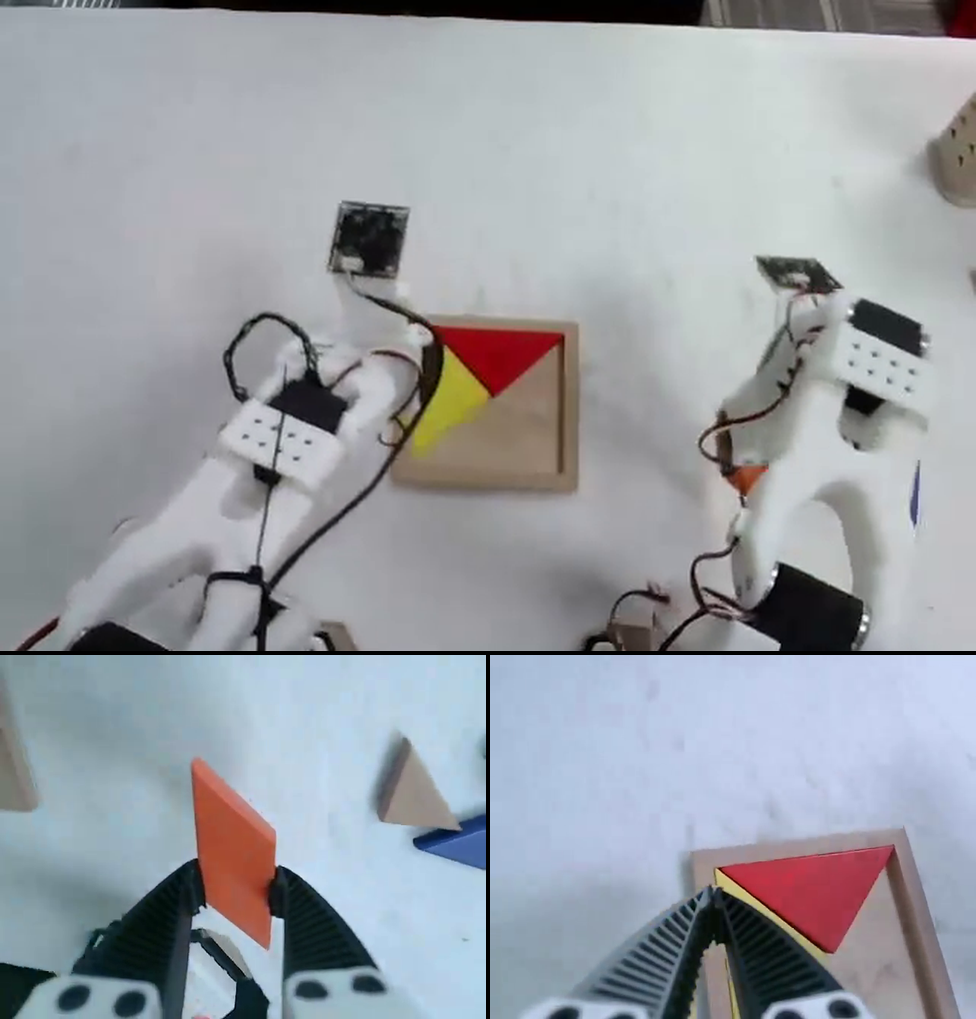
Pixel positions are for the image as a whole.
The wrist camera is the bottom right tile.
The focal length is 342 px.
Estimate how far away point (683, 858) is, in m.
0.17
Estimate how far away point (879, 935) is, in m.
0.17
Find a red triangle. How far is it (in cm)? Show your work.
Position in the image: (814, 886)
Edge pixels: (806, 856), (818, 946)
Apparent size = √((818 - 806)² + (946 - 856)²) = 91 px
Real size ≈ 4.2 cm
Distance from the camera = focal length · real size / apparent size = 342 · 4.2 / 91 = 15.8 cm
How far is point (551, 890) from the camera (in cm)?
15.3
